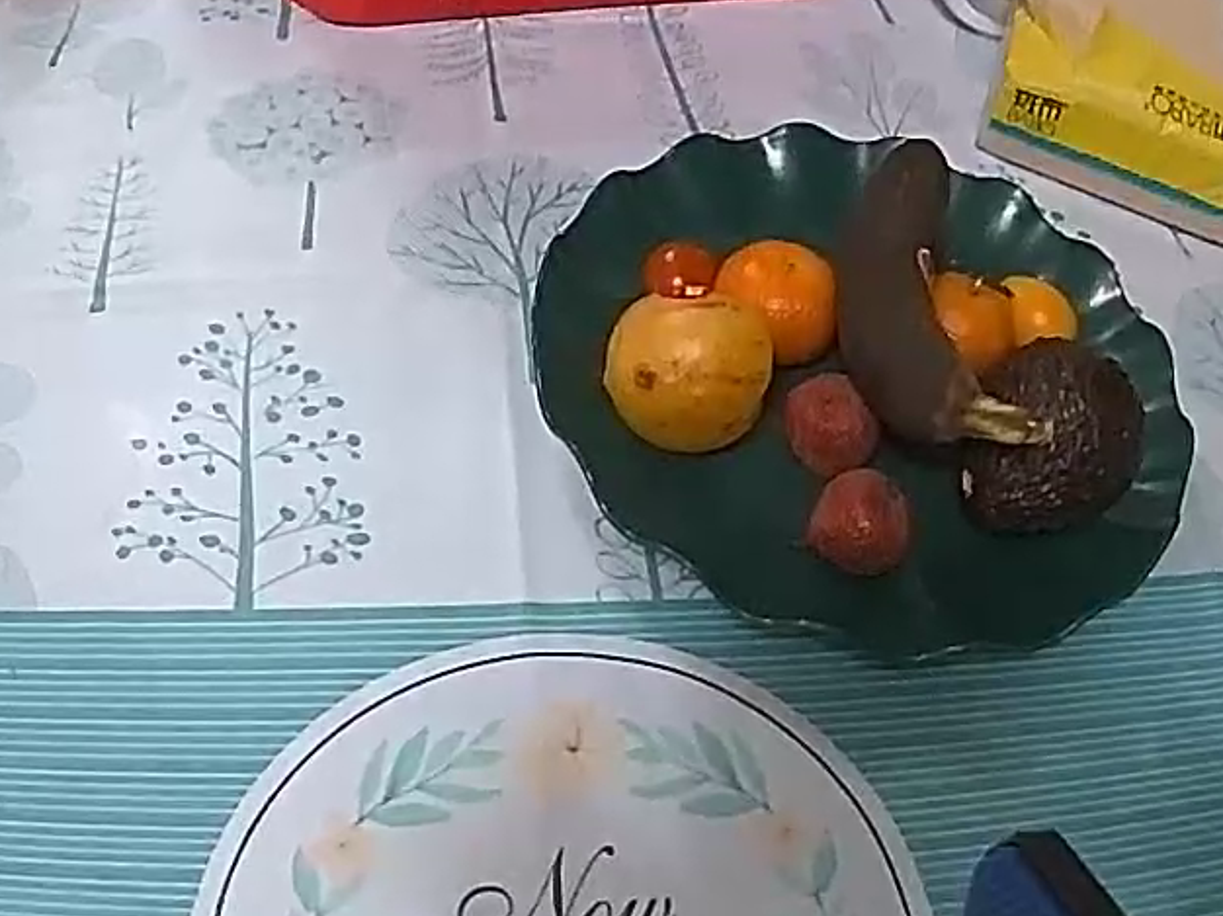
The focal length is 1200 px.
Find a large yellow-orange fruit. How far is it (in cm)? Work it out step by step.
Pixel: (690, 364)
Edges: (604, 374), (770, 374)
Apparent size = 770 - 604 = 166 px
True size: about 5.2 cm
Distance from the camera = focal length * true size / apparent size = 1200 * 5.2 / 166 = 37.6 cm
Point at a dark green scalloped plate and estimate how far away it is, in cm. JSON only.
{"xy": [723, 512], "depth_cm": 37.7}
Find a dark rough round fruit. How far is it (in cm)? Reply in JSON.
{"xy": [1048, 487], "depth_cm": 34.1}
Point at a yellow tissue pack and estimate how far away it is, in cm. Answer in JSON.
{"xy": [1124, 98], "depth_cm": 44.8}
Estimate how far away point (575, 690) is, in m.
0.350
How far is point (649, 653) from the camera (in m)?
0.357
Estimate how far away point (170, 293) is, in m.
0.448
